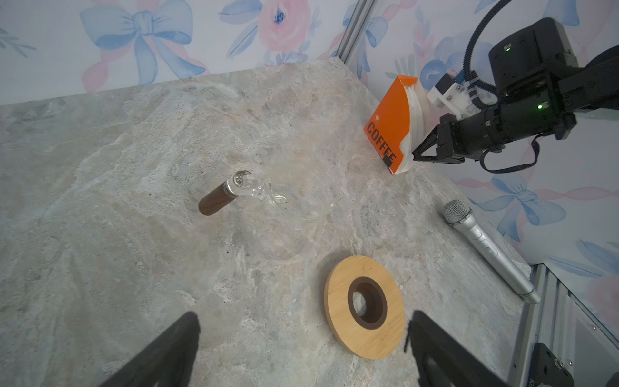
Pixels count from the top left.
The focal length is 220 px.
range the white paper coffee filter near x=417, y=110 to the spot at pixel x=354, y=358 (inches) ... 15.8
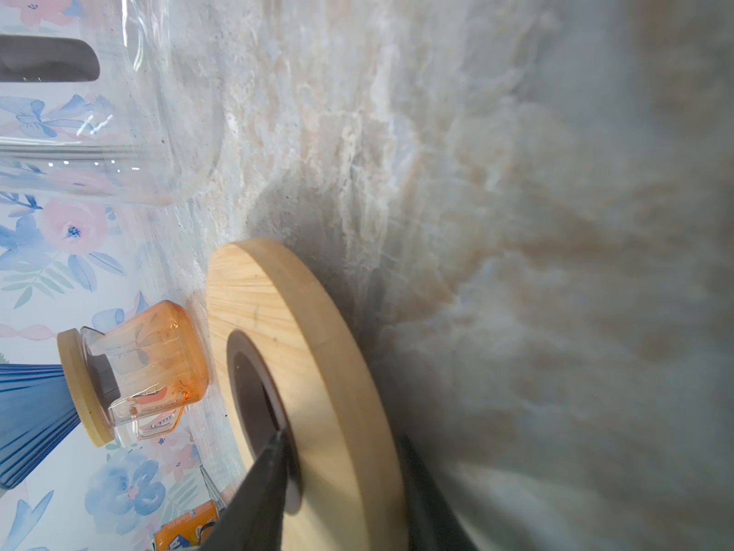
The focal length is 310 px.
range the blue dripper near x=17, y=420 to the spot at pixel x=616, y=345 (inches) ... 13.4
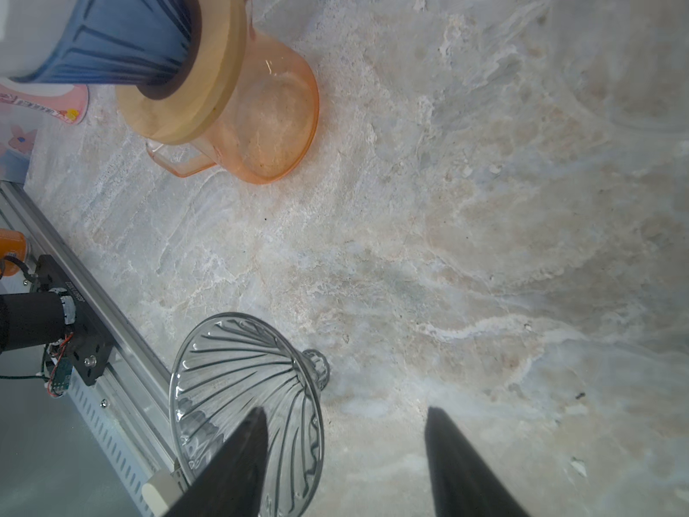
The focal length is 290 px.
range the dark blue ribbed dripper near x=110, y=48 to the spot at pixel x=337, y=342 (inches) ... 7.8
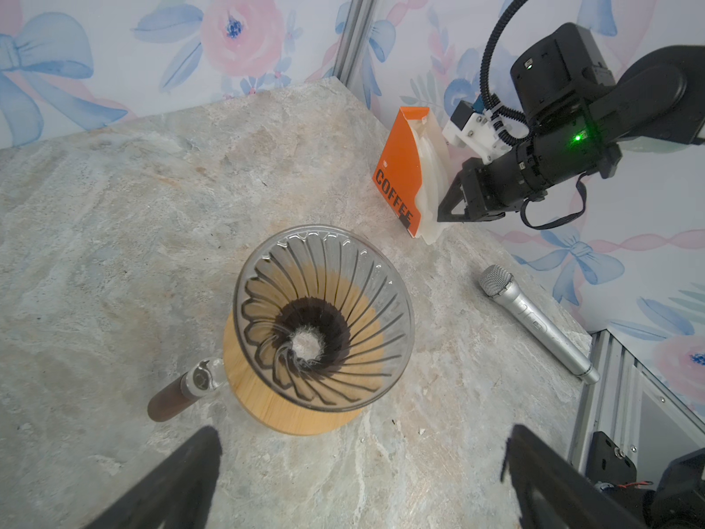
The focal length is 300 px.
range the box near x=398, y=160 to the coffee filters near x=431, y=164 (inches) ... 2.0
